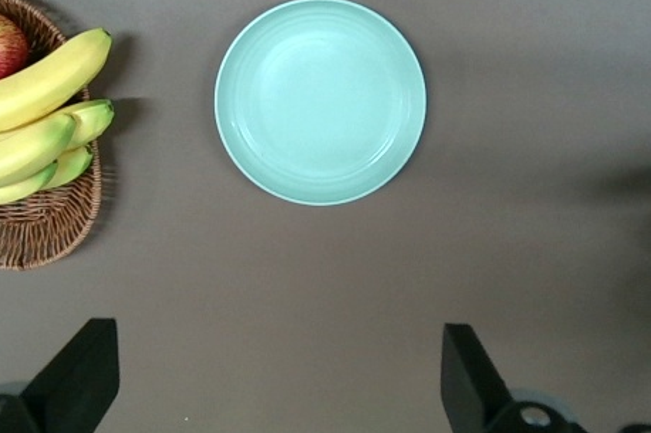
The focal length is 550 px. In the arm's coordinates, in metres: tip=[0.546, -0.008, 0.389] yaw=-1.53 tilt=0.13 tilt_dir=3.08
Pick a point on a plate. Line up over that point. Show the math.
Plate: pixel (319, 97)
Going straight down, the gripper lands at: (310, 124)
Offset right in the image ≈ 0.009 m
Offset up in the image ≈ 0.027 m
Image right, in the arm's axes = (cos(yaw), sin(yaw)) = (cos(-1.53), sin(-1.53)) = (0.041, -0.999)
Image up, in the arm's axes = (-sin(yaw), cos(yaw)) = (0.999, 0.041)
Move = offset right × image right + offset up × image up = 0.009 × (0.041, -0.999) + 0.027 × (0.999, 0.041) = (0.027, -0.008) m
Goal = tip + move = (0.546, -0.008) + (0.027, -0.008) = (0.573, -0.016) m
Distance to move = √(0.027² + (-0.008)²) = 0.028 m
Lined up to begin with (within 0.02 m)? 0.028 ≥ 0.02, so no
